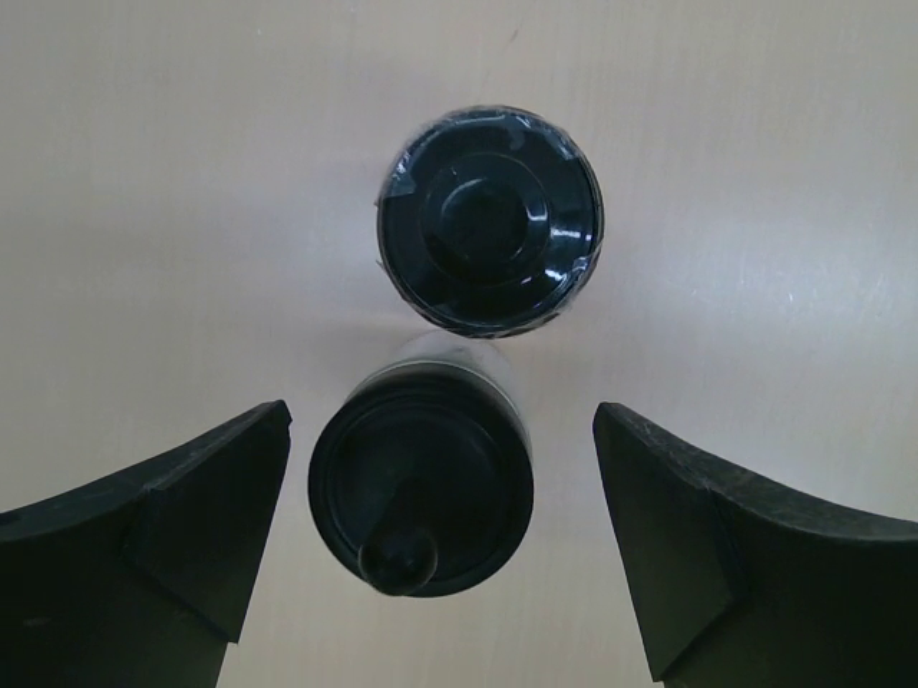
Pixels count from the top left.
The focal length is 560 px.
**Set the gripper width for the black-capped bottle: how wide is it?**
approx. 59 millimeters

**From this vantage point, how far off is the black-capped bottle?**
approx. 139 millimeters

